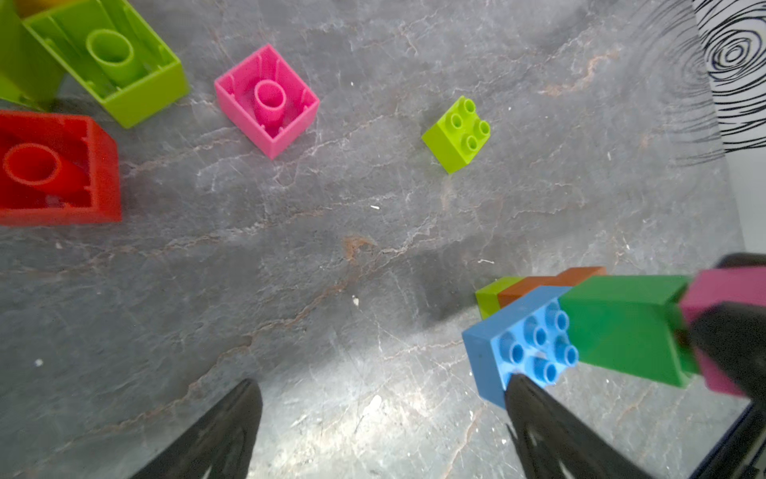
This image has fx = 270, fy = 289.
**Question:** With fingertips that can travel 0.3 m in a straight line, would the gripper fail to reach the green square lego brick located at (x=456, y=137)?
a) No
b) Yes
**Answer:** a) No

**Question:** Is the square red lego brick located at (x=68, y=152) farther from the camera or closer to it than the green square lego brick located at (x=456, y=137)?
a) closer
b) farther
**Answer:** a) closer

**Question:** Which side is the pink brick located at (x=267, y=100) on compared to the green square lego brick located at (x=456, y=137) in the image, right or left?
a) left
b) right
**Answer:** a) left

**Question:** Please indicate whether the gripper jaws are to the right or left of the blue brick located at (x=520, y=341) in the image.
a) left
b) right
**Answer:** a) left

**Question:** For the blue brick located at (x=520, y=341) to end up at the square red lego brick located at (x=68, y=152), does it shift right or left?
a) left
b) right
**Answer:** a) left

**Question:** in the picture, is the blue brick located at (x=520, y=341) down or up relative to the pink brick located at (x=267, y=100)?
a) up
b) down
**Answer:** b) down

